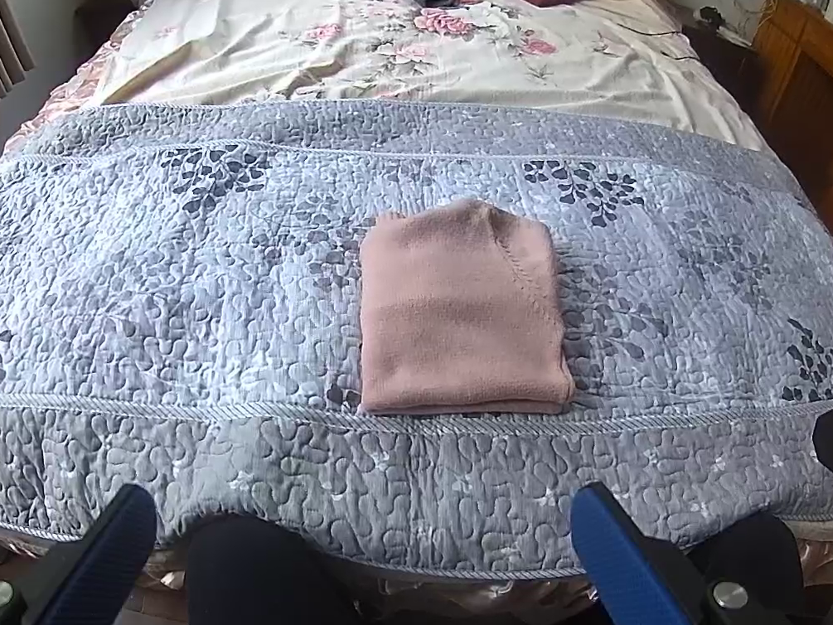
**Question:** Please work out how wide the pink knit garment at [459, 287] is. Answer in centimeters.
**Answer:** Just about 22.2 centimetres.

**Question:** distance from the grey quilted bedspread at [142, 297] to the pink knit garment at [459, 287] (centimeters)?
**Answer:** Straight line: 38.3 centimetres.

